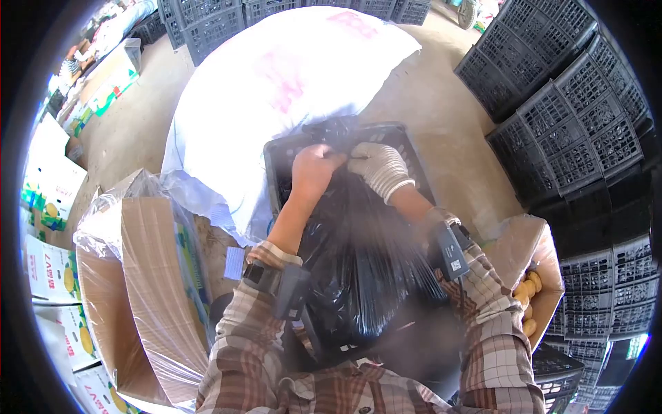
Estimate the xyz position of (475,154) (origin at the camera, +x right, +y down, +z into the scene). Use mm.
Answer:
(739, -360, 970)

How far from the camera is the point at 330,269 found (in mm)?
373

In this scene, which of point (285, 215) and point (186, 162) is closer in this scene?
point (285, 215)

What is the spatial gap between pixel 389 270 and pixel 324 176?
19.5 centimetres

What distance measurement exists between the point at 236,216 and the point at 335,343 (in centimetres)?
37.6

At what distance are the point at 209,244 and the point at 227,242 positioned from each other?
7.1 cm

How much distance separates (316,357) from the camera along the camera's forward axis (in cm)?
33.5

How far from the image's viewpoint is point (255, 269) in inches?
9.87

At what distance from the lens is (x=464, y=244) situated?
250mm

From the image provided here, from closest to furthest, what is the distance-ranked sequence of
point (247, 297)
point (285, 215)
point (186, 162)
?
1. point (247, 297)
2. point (285, 215)
3. point (186, 162)

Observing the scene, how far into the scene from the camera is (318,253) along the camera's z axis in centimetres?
40.0

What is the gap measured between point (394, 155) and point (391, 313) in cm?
27.9

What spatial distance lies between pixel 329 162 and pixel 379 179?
0.266 feet

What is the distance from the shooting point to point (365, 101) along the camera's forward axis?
2.075 ft

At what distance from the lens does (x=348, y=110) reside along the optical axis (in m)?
0.572

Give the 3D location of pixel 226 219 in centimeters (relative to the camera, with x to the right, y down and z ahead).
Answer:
(-37.8, 0.0, 61.4)

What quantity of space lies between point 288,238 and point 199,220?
533 mm

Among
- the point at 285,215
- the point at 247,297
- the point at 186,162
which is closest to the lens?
the point at 247,297

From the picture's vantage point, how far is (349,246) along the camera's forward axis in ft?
1.218

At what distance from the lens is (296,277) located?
9.27 inches

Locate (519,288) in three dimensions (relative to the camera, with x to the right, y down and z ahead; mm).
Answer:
(591, 232, 493)
